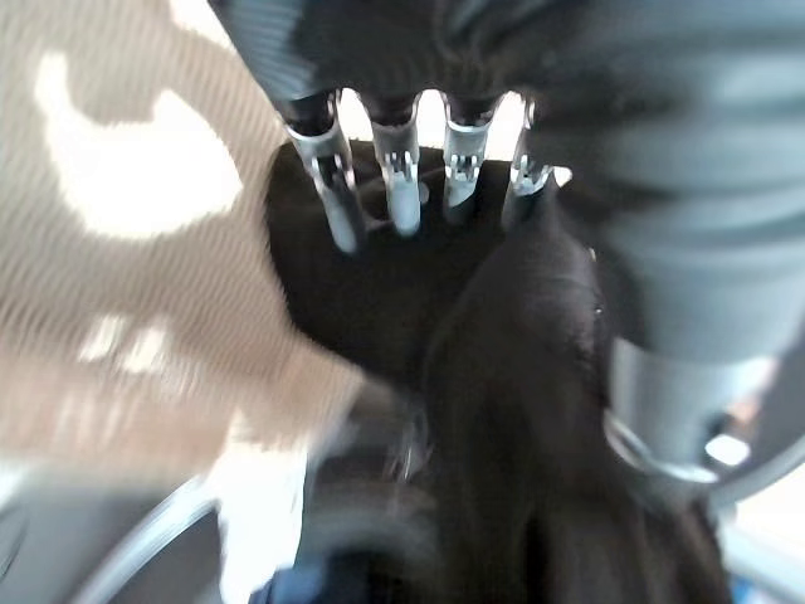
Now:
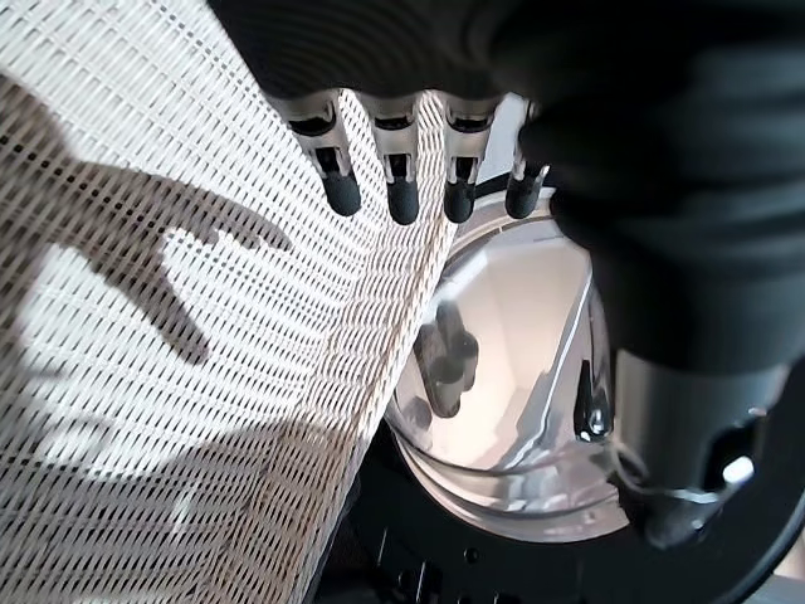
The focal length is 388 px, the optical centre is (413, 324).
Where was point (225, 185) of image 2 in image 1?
hidden
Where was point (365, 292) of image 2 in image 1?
hidden
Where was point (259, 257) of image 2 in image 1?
hidden
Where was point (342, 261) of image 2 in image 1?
hidden
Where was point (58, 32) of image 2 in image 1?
out of view
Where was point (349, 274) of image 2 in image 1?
hidden
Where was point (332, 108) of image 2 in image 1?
on the gripper
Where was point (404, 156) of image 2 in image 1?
on the gripper
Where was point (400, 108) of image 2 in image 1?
on the gripper
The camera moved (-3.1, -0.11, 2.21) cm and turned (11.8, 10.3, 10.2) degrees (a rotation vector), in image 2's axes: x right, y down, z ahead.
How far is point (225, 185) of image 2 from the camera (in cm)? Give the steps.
In image 1: hidden, so can't triangulate
Estimated depth ≈ 24.2 cm
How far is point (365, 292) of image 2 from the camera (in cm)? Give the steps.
In image 1: hidden, so can't triangulate
Estimated depth ≈ 32.4 cm
